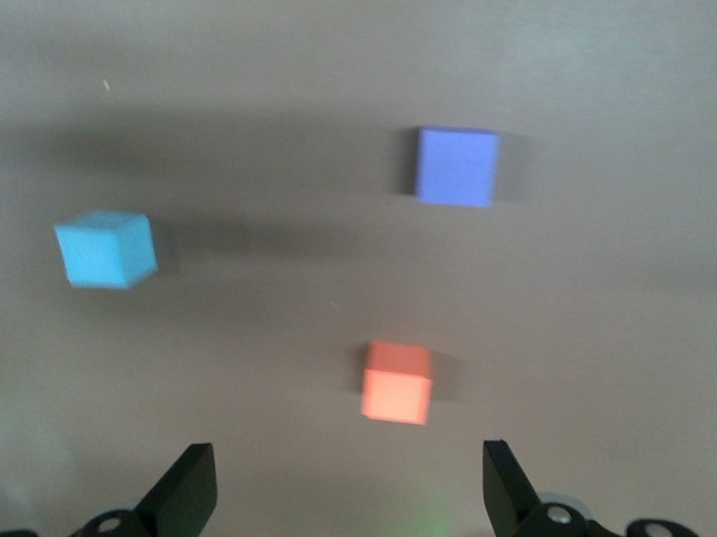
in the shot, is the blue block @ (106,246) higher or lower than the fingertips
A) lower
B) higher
B)
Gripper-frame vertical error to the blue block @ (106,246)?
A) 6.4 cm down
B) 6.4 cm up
B)
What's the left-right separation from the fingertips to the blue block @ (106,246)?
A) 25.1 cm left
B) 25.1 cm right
A)
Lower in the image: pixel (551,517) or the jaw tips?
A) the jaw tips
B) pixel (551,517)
B)
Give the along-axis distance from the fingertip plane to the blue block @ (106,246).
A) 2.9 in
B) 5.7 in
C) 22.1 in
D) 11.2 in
D)
